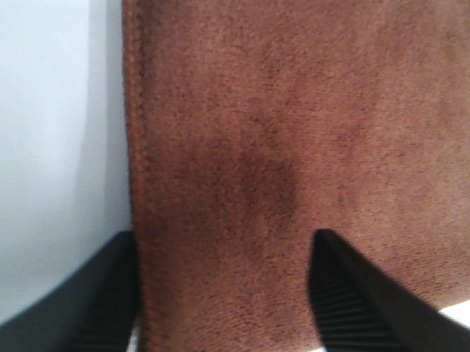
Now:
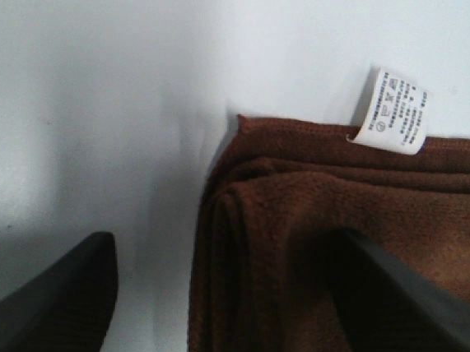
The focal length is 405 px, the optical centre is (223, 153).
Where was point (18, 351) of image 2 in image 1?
on the gripper
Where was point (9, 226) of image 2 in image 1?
out of view
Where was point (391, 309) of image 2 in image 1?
on the gripper
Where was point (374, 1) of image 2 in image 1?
out of view
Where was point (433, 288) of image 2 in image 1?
on the gripper
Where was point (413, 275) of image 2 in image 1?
on the gripper
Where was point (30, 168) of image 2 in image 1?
out of view
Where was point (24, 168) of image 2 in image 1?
out of view
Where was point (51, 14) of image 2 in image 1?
out of view
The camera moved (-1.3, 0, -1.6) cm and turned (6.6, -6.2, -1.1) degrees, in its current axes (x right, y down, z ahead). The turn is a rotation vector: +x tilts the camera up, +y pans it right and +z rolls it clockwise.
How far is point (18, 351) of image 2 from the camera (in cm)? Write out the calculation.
Same point in image 1: it moves with the camera, so can't triangulate
Estimated depth ≈ 6.5 cm
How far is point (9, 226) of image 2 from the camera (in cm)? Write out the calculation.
Same point in image 1: out of view, so can't triangulate
Estimated depth ≈ 11.7 cm
